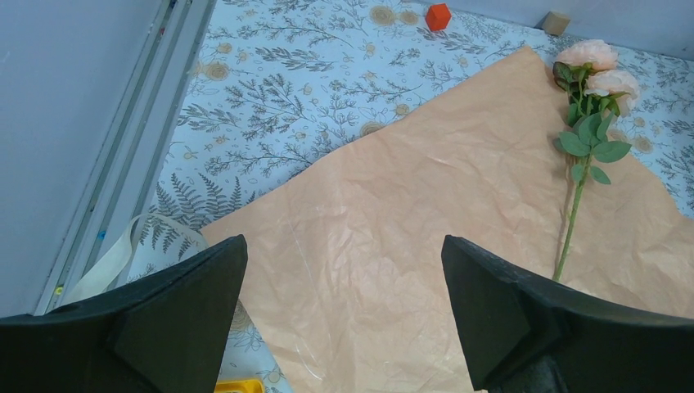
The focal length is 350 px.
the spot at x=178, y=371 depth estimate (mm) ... 91
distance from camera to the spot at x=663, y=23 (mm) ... 539
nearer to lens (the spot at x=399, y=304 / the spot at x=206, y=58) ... spot at x=399, y=304
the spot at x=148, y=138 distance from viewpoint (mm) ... 421
